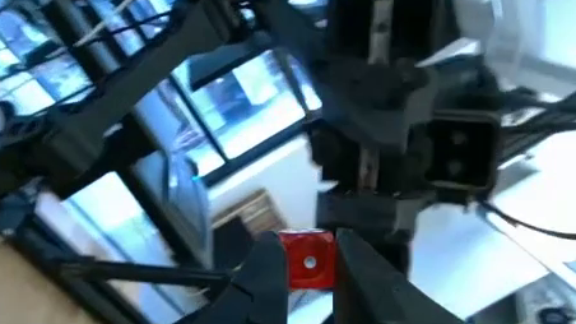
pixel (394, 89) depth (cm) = 24
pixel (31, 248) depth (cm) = 51
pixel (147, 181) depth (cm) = 97
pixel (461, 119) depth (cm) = 33
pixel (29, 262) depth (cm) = 52
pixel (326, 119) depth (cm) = 26
